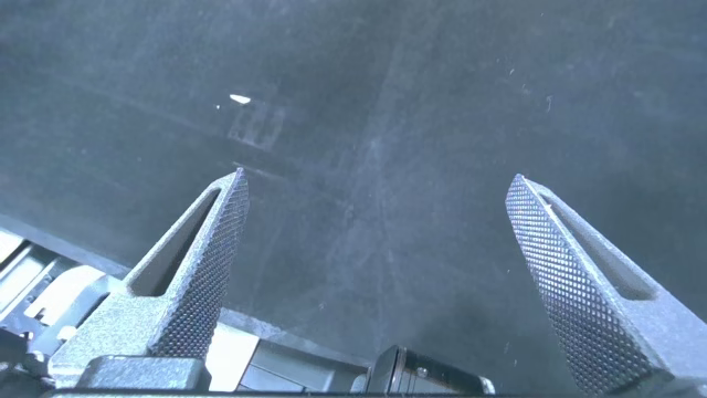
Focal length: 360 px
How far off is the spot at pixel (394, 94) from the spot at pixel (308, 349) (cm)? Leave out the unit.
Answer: 24.6
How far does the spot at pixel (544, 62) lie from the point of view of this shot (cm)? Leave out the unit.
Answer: 32.7
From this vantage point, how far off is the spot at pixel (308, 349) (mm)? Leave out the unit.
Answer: 313
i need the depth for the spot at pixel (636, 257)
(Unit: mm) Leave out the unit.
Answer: 285
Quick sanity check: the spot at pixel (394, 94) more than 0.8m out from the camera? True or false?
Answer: False
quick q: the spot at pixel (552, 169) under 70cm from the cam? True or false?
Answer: True
